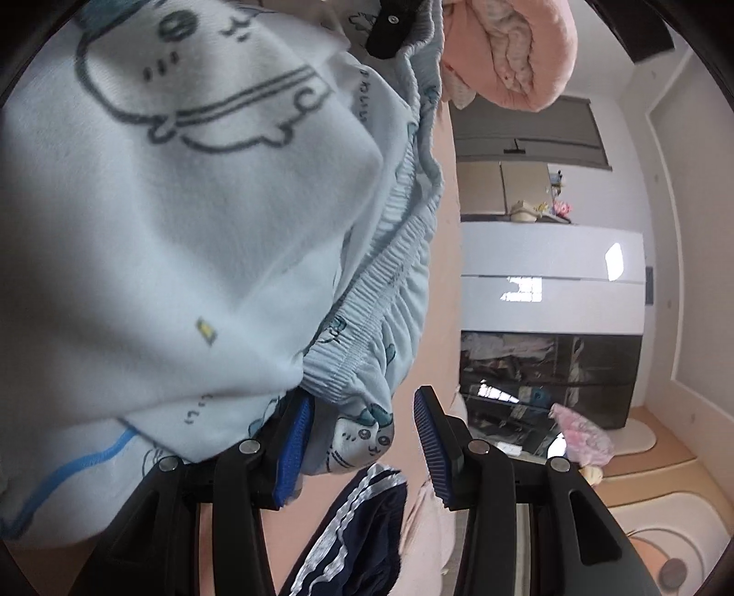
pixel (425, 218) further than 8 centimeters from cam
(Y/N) Y
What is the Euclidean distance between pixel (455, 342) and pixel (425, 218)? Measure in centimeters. About 88.7 centimeters, straight-line.
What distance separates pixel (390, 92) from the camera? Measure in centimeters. Its depth is about 8.2 centimeters.
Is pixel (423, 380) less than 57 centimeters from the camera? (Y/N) Y
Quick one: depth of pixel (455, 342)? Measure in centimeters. Somewhere near 94.7 centimeters.
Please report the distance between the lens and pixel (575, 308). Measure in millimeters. 1585 millimeters, roughly.
